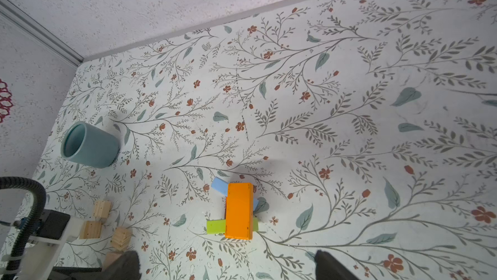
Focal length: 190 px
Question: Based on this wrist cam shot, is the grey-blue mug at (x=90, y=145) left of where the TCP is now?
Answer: Yes.

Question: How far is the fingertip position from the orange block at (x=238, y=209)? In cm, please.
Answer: The straight-line distance between the gripper tips and the orange block at (x=238, y=209) is 11.9 centimeters.

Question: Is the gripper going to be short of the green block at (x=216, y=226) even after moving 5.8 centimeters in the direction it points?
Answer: Yes.

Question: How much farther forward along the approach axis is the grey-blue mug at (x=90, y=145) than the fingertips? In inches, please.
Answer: The approach-axis offset between the TCP and the grey-blue mug at (x=90, y=145) is 10.6 inches.

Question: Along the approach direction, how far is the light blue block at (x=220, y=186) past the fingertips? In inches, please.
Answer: The axial distance from the jaws to the light blue block at (x=220, y=186) is 5.6 inches.

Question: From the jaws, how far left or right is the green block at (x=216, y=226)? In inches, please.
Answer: Seen from the wrist camera, the green block at (x=216, y=226) is offset from the fingertips by 0.5 inches left.

